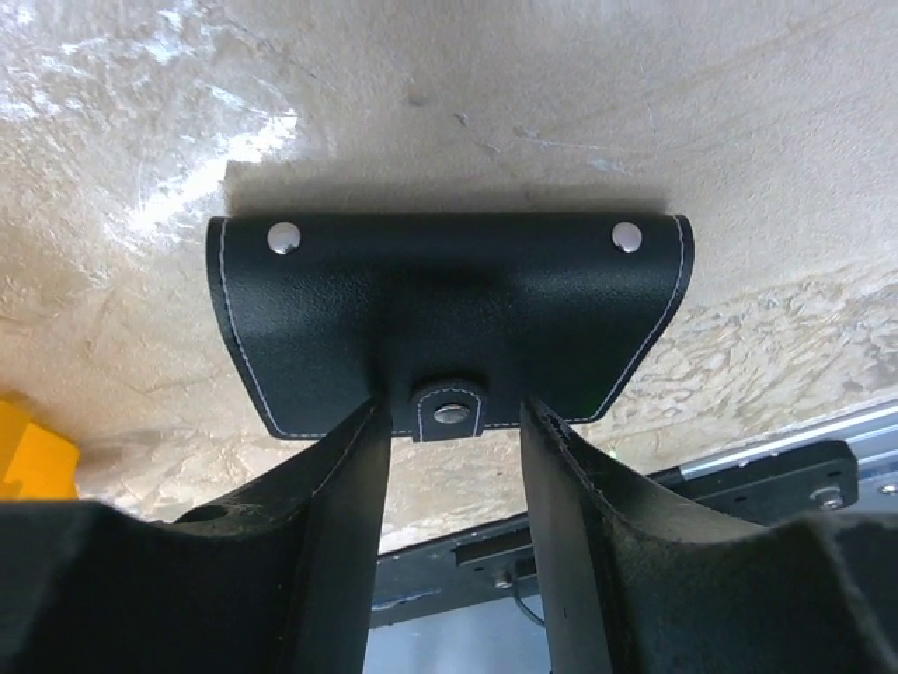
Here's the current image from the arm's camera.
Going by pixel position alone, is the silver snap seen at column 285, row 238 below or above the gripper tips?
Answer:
above
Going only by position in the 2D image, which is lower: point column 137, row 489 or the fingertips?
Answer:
point column 137, row 489
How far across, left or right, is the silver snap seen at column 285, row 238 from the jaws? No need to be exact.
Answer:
3 cm to the left
